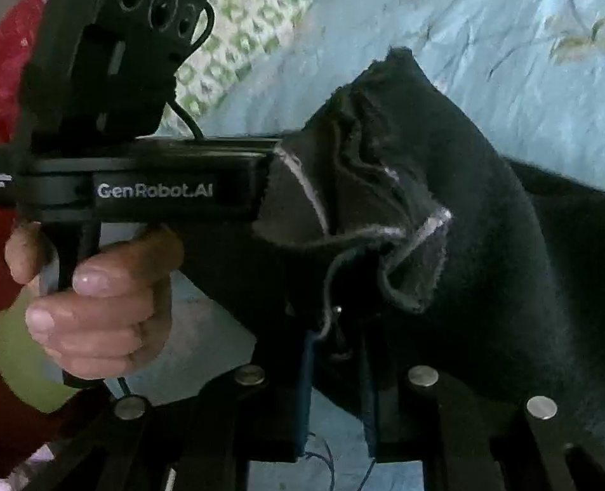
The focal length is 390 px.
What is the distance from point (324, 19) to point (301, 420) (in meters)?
0.59

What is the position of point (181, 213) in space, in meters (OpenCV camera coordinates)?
(-0.030, -0.008, 0.095)

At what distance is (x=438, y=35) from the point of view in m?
0.30

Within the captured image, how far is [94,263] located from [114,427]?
0.08 metres

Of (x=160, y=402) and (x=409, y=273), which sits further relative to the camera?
(x=160, y=402)

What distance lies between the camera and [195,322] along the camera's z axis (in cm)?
29.4

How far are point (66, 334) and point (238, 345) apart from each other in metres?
0.12

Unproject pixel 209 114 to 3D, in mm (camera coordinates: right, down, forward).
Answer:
(-155, -210, 603)

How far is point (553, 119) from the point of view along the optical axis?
0.18m

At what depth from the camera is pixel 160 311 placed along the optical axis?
0.18 meters

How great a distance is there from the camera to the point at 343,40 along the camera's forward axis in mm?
434

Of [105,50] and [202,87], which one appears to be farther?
[202,87]

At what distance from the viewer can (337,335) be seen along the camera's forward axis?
10.6 cm

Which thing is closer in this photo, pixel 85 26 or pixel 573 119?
pixel 85 26

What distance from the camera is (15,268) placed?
12.5cm

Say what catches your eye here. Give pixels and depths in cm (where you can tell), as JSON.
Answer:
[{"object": "pants", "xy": [557, 275]}, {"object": "green patterned cushion", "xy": [240, 28], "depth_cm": 58.5}]

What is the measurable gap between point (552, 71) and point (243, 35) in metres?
0.54

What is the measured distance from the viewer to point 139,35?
0.12 metres
